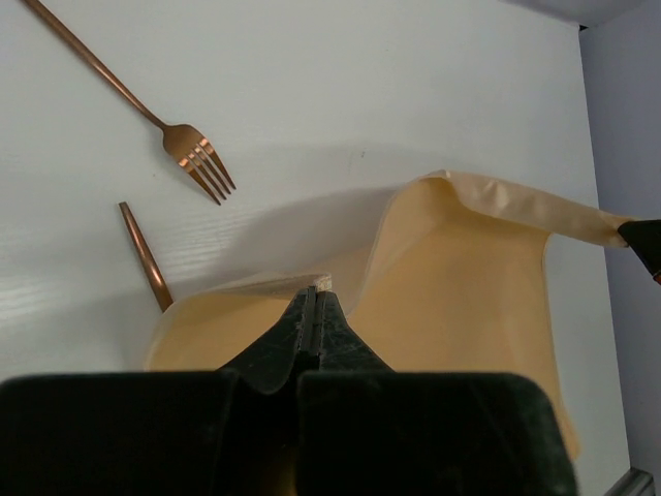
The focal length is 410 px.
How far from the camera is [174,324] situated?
10.91 inches

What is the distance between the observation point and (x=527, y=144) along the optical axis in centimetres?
52.8

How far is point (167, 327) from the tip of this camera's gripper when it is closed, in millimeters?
168

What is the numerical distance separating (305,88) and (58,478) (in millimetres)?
353

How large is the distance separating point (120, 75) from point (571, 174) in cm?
58.6

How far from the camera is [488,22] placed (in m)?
0.494

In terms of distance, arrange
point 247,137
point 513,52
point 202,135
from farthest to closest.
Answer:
point 513,52 > point 247,137 > point 202,135

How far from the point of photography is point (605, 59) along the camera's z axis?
634 mm

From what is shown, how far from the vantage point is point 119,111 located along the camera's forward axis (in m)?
0.265

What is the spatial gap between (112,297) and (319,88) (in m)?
0.236

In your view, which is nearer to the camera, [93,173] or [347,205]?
[93,173]

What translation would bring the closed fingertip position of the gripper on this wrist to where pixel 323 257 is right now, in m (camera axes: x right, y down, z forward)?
(-0.002, -0.013, 0.198)

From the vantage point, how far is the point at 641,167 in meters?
0.615

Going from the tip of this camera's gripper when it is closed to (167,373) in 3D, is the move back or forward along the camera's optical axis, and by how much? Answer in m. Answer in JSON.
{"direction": "back", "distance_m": 0.115}

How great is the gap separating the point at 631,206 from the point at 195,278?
672mm

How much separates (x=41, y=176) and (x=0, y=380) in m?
0.120

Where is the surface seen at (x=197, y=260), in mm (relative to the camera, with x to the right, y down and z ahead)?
(-97, 5, 289)

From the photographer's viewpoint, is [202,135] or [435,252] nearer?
[202,135]

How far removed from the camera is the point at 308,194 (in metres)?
0.342

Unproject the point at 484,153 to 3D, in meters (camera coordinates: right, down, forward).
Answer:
(0.180, -0.119, 0.477)

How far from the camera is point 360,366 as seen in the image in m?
0.079

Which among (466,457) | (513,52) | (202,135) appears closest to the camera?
(466,457)

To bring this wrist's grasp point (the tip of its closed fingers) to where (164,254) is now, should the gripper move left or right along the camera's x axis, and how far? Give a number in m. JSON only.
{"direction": "left", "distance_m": 0.110}

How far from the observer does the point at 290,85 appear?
337mm

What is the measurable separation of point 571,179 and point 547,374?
28.3 cm

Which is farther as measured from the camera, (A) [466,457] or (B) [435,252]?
(B) [435,252]

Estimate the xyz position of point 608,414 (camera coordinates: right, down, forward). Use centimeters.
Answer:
(42.2, 24.6, 61.2)
